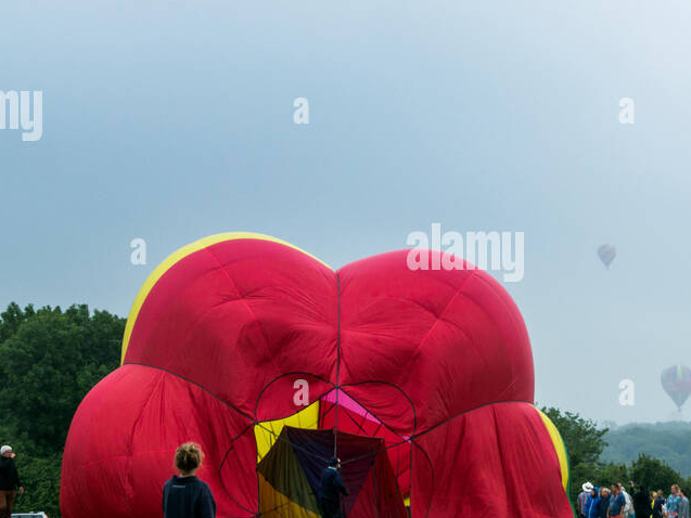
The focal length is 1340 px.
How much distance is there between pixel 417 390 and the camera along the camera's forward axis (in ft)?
90.3

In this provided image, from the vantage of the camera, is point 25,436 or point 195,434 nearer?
point 195,434

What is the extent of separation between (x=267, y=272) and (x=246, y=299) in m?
0.89

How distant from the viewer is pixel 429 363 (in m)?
27.5

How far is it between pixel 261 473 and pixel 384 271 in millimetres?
5116

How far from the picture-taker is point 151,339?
28418 millimetres

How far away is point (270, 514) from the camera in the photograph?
27.6 metres

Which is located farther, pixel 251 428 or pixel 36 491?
pixel 36 491

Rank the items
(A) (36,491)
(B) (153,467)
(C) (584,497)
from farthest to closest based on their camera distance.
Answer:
(A) (36,491), (C) (584,497), (B) (153,467)

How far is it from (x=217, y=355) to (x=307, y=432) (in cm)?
242

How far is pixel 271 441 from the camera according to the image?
1097 inches

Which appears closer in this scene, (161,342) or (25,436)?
(161,342)

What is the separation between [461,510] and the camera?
2647cm

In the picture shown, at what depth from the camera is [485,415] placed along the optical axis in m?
27.6

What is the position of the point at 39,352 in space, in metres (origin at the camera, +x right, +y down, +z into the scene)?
(-15.64, 4.85, 70.37)

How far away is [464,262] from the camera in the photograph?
29.8m

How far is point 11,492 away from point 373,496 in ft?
23.1

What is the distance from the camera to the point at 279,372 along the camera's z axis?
2770 centimetres

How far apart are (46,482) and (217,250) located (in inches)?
1559

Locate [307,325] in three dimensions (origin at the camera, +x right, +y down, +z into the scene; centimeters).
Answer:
(-78, 139, 2799)

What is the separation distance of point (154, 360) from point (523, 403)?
7.89m

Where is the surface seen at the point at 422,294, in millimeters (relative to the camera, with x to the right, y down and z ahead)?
(1649, 756, 28661)

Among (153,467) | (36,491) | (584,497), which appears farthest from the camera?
(36,491)
